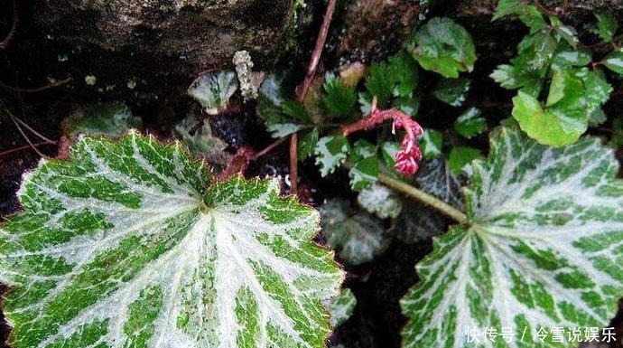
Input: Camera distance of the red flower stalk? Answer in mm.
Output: About 191 mm
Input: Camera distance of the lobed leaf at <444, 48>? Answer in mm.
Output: About 217 mm
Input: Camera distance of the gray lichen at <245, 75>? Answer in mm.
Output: About 211 mm
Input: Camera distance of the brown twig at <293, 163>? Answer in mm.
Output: About 221 mm
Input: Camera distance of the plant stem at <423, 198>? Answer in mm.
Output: About 231 mm
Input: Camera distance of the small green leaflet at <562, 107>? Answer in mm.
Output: About 205 mm
